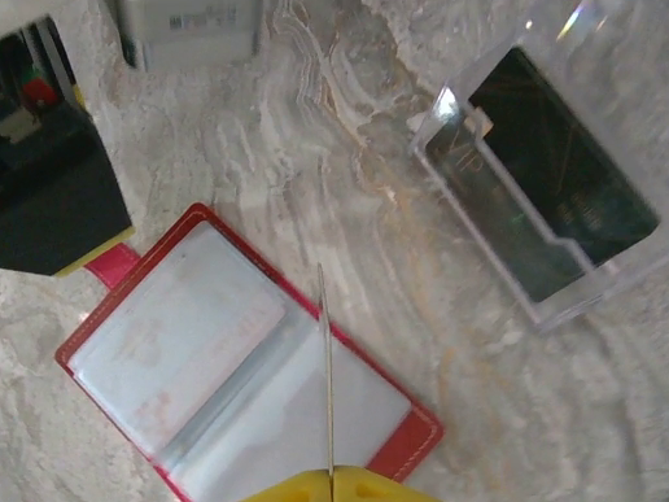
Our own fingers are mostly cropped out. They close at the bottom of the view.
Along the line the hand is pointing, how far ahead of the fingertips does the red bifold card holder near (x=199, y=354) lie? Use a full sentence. The approach-axis offset between the TCP and the red bifold card holder near (x=199, y=354) is 12.8 cm.
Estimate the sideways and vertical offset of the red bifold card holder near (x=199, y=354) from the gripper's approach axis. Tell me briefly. Move the gripper 5.8 cm left and 4.7 cm down.
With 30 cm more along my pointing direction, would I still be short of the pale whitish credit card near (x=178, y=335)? No.
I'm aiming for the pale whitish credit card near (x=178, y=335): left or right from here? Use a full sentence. The lateral correction needed for the pale whitish credit card near (x=178, y=335) is to the left.
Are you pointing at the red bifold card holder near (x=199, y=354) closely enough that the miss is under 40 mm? No.
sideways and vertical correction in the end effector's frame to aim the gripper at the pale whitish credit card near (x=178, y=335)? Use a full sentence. It's 6.8 cm left and 4.0 cm down in the gripper's frame.
